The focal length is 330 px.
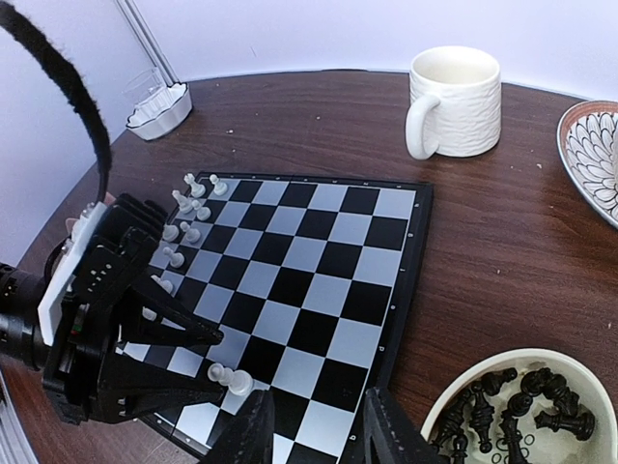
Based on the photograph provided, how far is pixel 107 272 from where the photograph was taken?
0.114 meters

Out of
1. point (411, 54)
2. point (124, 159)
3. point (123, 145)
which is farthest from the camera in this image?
point (123, 145)

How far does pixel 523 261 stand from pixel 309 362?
187 millimetres

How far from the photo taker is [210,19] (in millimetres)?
554

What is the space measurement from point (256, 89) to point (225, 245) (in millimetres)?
350

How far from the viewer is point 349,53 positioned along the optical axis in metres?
0.497

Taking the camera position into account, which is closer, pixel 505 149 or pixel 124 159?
pixel 505 149

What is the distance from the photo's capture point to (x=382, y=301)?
0.758 feet

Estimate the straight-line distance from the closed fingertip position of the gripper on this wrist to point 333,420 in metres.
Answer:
0.120

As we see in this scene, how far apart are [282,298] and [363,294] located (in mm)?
64

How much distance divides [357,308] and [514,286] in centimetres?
12.5

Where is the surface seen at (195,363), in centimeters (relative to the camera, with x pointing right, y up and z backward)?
(-9.6, -10.9, -24.0)

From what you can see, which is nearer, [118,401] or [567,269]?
[118,401]

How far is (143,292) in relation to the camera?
18.2cm

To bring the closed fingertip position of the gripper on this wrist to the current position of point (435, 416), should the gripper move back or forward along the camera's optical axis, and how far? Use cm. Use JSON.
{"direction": "forward", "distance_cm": 6.3}

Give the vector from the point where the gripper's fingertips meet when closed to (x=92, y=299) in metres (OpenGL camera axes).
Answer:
(-0.103, 0.023, -0.032)

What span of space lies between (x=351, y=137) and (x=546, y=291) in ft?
0.881

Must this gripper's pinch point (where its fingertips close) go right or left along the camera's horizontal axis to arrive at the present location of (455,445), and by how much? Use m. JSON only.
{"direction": "right", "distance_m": 0.084}

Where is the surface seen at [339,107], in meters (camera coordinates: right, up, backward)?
(0.035, 0.166, -0.427)

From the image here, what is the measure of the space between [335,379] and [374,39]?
0.478 meters

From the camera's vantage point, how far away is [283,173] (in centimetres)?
37.3

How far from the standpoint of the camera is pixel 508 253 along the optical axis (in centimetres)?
23.8

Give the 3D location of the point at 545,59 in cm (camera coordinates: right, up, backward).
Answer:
(31.9, 23.4, -33.1)

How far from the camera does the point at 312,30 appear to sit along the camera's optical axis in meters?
0.489

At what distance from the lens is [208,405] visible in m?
0.216

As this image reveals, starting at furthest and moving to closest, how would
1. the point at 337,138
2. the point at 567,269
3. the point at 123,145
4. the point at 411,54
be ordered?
the point at 123,145 → the point at 411,54 → the point at 337,138 → the point at 567,269
